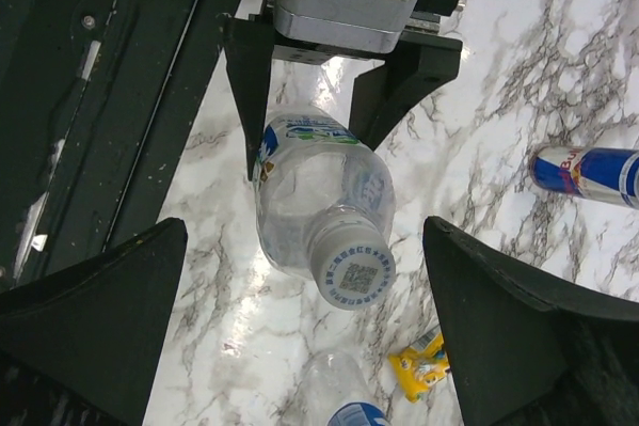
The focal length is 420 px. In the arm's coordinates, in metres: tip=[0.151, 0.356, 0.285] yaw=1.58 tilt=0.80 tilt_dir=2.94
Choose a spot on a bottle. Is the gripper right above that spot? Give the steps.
Bottle: at (324, 195)
Spot straight below the gripper: (289, 210)
Gap right in the image ≈ 0.016 m
Gap up in the image ≈ 0.006 m
Image right, in the arm's axes = (cos(yaw), sin(yaw)) = (cos(1.58), sin(1.58)) = (-0.009, 1.000)
Image up, in the arm's axes = (-sin(yaw), cos(yaw)) = (-1.000, -0.009)
Move = gap right × image right + gap up × image up = 0.016 × (-0.009, 1.000) + 0.006 × (-1.000, -0.009) = (-0.006, 0.016) m
Target = tip + move = (0.151, 0.356) + (-0.006, 0.016) = (0.145, 0.372) m
Length of the move = √((-0.006)² + 0.016²) = 0.017 m
Lined up (within 0.02 m)? 0.017 < 0.02, so yes
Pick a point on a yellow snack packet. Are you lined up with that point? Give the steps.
Yellow snack packet: at (421, 364)
Spot straight below the gripper: (289, 210)
Gap right in the image ≈ 0.164 m
Gap up in the image ≈ -0.207 m
Image right, in the arm's axes = (cos(yaw), sin(yaw)) = (cos(1.58), sin(1.58)) = (-0.009, 1.000)
Image up, in the arm's axes = (-sin(yaw), cos(yaw)) = (-1.000, -0.009)
Move = gap right × image right + gap up × image up = 0.164 × (-0.009, 1.000) + (-0.207) × (-1.000, -0.009) = (0.206, 0.166) m
Target = tip + move = (0.151, 0.356) + (0.206, 0.166) = (0.357, 0.522) m
Length of the move = √(0.206² + 0.166²) = 0.265 m
Lined up (within 0.02 m)? 0.265 ≥ 0.02, so no
